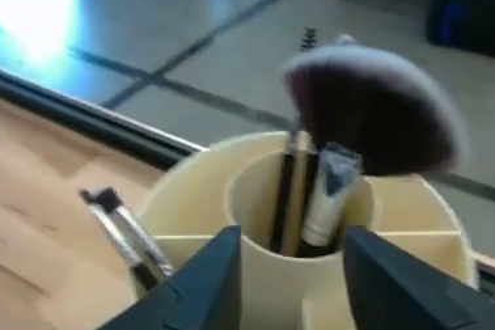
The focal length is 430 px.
Prompt: Determine the left-right offset of the brush at pixel (373, 105) from the fingertips. (Unit: cm) A rough figure will do. Digits only. Positive means right.
Response: +3

Prompt: how far in front of the tool tip is the brush at pixel (373, 105), along the approach
(Unit: cm) A rough figure will do. Digits only.
Response: 5

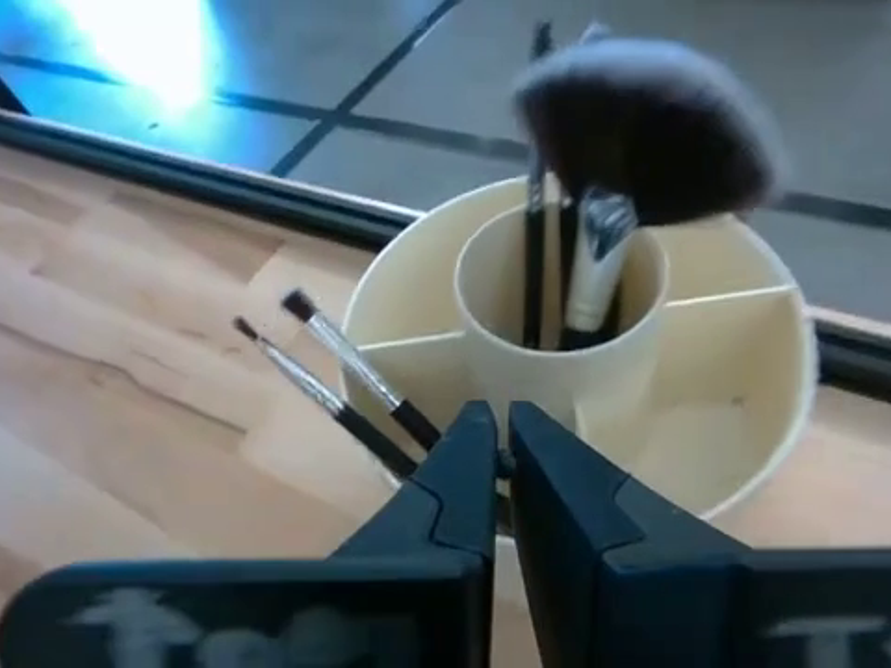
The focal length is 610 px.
Prompt: Determine the left-right offset of the brush at pixel (645, 119) from the fingertips. (Unit: cm) A rough figure will do. Digits only. Positive means right.
Response: +4

Prompt: how far in front of the tool tip is the brush at pixel (645, 119), along the approach
(Unit: cm) A rough figure will do. Digits only.
Response: 6

